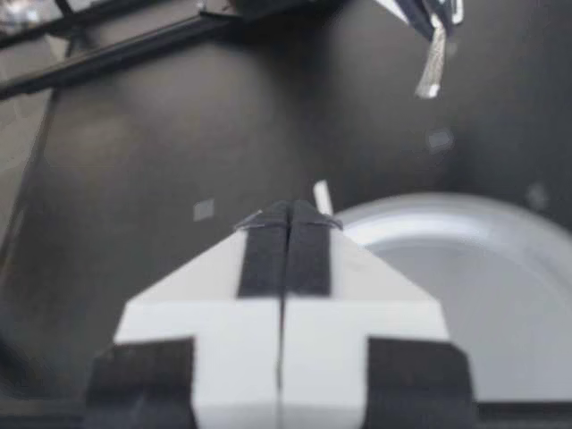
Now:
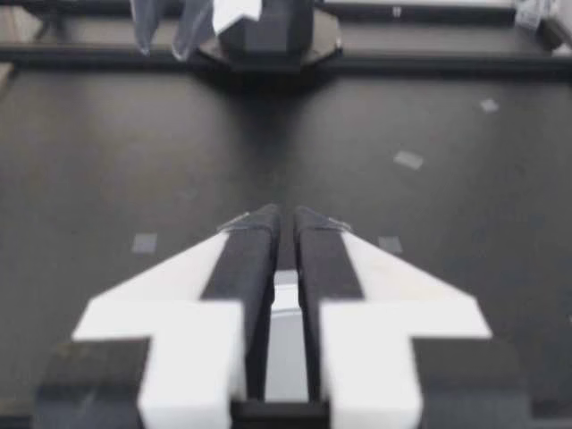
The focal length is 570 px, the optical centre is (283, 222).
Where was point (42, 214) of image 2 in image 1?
[109, 210]
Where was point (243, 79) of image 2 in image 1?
[262, 27]
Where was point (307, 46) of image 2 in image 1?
out of view
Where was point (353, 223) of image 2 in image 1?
[399, 131]
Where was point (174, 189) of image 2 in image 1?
[220, 153]
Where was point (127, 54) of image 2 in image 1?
[149, 42]
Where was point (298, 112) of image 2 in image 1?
[322, 41]
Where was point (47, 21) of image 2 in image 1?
[73, 38]
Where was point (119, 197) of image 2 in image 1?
[172, 175]
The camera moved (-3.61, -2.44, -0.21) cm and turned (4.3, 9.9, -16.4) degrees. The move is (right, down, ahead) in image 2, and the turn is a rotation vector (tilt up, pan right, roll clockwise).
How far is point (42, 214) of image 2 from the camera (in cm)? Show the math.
Same point in image 1: (109, 210)
Lens distortion: small
Corrected for the turn = (109, 210) rotated by (-4.3, -9.9, 16.4) degrees = (1, 186)
Disparity in x = 1 - 42 = -41 px
Pixels from centre = 1 - 283 = -282 px
Depth = (focal length * move right - pixels from centre * move ahead) / disparity = (570 * (-3.61) - (-282) * (-0.21)) / (-41) = (-2057.7 - 59.22) / (-41) = -2116.92 / (-41) = 51.6 cm
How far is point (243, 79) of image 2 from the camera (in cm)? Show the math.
Same point in image 1: (262, 27)
Lens distortion: small
Corrected for the turn = (262, 27) rotated by (-4.3, -9.9, 16.4) degrees = (215, 59)
Disparity in x = 215 - 243 = -28 px
Pixels from centre = 215 - 283 = -68 px
Depth = (focal length * move right - pixels from centre * move ahead) / disparity = (570 * (-3.61) - (-68) * (-0.21)) / (-28) = (-2057.7 - 14.28) / (-28) = -2071.98 / (-28) = 74.0 cm
